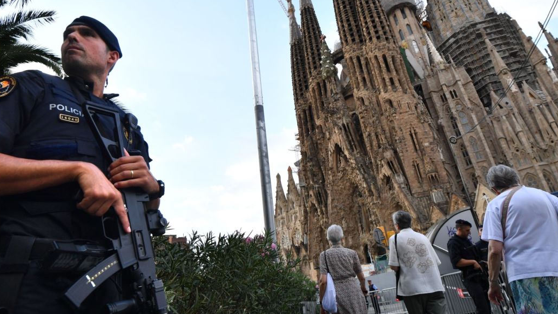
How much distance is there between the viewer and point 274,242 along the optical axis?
23.3 ft

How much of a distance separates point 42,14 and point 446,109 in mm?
31514

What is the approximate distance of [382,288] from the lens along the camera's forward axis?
18553mm

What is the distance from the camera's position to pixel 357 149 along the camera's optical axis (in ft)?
107

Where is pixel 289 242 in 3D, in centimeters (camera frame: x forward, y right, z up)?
(5372, 156, -1226)

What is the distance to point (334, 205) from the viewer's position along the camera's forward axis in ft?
108

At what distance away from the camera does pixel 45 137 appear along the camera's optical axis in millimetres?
1337

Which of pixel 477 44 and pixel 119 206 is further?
pixel 477 44

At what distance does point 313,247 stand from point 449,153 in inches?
574

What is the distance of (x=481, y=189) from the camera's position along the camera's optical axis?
67.0ft

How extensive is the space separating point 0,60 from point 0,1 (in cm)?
142

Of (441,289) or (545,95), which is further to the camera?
(545,95)

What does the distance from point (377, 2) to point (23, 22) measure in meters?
33.4

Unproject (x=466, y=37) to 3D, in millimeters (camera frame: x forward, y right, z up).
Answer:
(38764, 19748, 12605)

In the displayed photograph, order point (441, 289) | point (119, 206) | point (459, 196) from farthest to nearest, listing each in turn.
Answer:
point (459, 196) → point (441, 289) → point (119, 206)

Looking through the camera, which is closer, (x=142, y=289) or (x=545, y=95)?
(x=142, y=289)

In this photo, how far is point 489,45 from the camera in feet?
110

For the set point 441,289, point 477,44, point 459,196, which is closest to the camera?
point 441,289

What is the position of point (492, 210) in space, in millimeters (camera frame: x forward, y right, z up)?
(3110, 1770, -442)

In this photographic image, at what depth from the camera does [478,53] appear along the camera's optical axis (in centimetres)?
3671

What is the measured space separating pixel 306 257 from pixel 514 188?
3324 cm

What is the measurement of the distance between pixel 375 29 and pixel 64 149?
35.7 metres

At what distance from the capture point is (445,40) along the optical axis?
4122 cm
